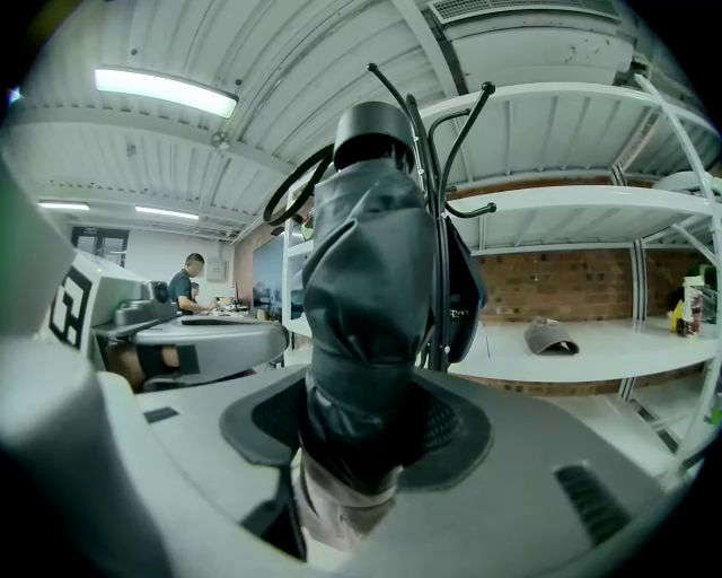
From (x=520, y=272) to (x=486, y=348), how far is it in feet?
2.157

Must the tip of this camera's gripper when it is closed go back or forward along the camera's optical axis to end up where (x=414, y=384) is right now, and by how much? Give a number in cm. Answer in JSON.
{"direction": "back", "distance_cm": 3.7}

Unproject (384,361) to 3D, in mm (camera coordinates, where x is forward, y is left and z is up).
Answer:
(58, -8, -27)

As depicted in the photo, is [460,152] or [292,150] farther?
[292,150]

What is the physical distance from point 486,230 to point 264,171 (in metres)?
2.712

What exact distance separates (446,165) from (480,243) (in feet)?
2.053

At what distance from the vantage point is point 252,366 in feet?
0.322

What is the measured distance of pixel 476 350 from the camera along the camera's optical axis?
1.368 ft

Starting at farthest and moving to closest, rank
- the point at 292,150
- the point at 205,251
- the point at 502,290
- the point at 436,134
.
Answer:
the point at 205,251 → the point at 292,150 → the point at 502,290 → the point at 436,134

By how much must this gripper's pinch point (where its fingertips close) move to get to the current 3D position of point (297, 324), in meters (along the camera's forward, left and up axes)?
(0.787, 0.345, -0.162)

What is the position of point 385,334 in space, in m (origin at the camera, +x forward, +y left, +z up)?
(0.057, -0.008, -0.017)

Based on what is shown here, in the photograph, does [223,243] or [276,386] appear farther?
[223,243]

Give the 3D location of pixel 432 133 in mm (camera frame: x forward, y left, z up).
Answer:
(312, -171, 365)

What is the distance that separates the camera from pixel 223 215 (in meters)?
2.890

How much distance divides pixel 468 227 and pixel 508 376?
20.66 inches

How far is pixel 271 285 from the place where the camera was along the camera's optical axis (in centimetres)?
152.7

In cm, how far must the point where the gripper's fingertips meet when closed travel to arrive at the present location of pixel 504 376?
44.0

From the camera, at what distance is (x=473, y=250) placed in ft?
2.775

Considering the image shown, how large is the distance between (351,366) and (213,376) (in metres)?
0.096

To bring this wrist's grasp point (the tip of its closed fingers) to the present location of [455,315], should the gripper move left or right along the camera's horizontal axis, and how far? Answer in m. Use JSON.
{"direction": "right", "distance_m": 0.211}

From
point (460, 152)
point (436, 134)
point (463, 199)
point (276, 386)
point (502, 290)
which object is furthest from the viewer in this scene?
point (502, 290)

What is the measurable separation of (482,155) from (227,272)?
562.2 cm

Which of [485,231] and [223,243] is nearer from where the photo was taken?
[485,231]

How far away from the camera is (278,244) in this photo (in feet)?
4.793

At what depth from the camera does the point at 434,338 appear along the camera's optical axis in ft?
0.975

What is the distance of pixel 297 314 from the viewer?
111.2cm

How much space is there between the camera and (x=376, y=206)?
5.9 centimetres
